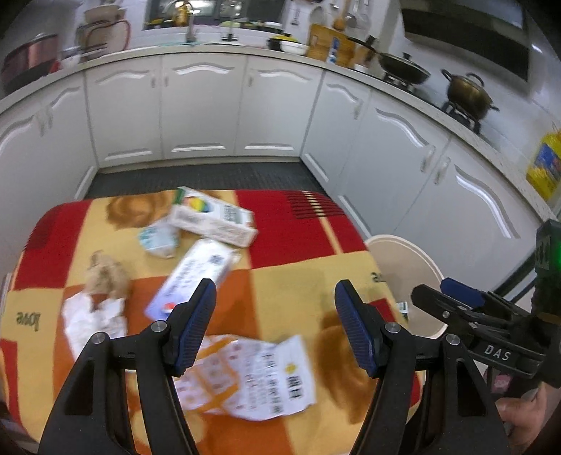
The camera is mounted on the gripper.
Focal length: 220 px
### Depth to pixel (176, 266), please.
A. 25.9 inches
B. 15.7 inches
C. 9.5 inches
C. 9.5 inches

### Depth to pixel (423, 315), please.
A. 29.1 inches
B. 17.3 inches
B. 17.3 inches

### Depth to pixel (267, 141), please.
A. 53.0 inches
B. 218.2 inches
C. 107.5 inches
A. 53.0 inches

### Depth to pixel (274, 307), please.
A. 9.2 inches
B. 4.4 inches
A. 9.2 inches

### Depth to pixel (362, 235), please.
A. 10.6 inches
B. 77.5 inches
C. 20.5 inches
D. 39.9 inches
D. 39.9 inches

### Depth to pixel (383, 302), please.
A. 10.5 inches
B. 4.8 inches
A. 10.5 inches

